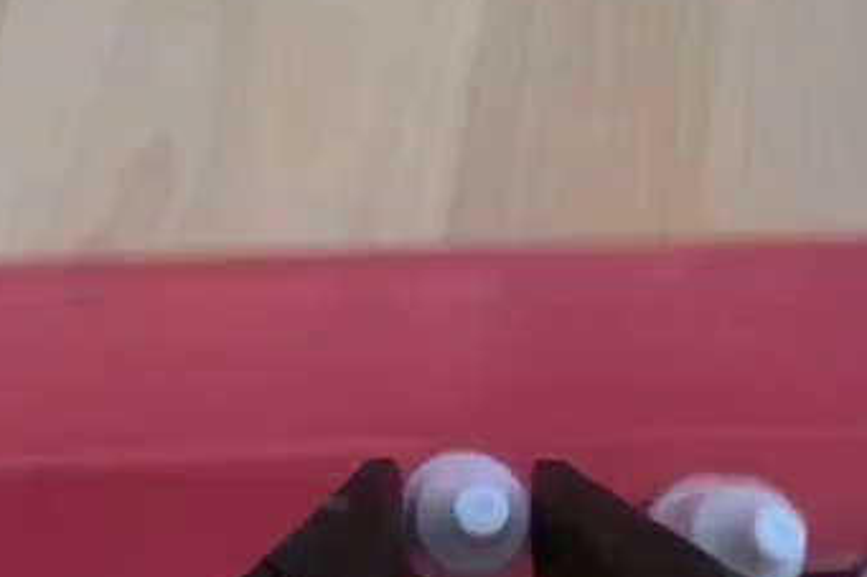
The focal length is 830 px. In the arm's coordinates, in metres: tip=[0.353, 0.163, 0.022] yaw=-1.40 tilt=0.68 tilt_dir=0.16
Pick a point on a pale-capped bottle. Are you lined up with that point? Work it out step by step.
Pale-capped bottle: pixel (464, 517)
Where the gripper would land, going straight down: (467, 520)
Offset right in the image ≈ -0.001 m
Offset up in the image ≈ -0.001 m
Image right, in the arm's axes = (cos(yaw), sin(yaw)) = (cos(-1.40), sin(-1.40)) = (0.170, -0.985)
Image up, in the arm's axes = (-sin(yaw), cos(yaw)) = (0.985, 0.170)
Move = offset right · image right + offset up · image up = -0.001 · (0.170, -0.985) + (-0.001) · (0.985, 0.170) = (-0.001, 0.001) m
Goal = tip + move = (0.353, 0.163) + (-0.001, 0.001) = (0.352, 0.164) m
Distance to move = √((-0.001)² + 0.001²) = 0.001 m
Lined up (within 0.02 m)? 0.001 < 0.02, so yes
